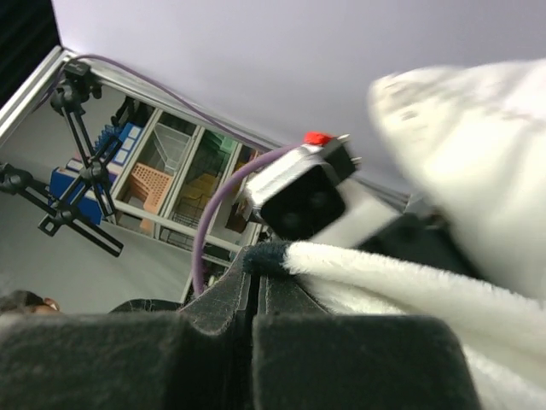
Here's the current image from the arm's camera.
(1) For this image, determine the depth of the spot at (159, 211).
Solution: ~208.3 centimeters.
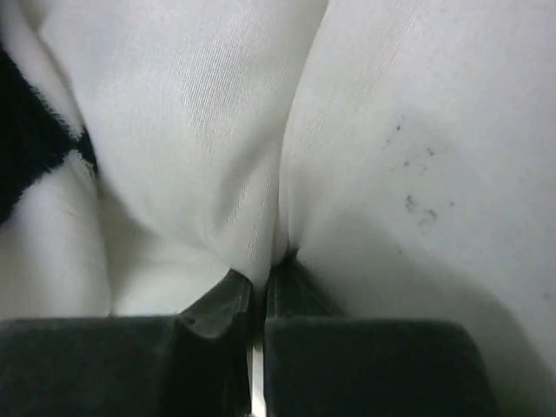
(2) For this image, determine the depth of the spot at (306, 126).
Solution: ~9.5 centimeters.
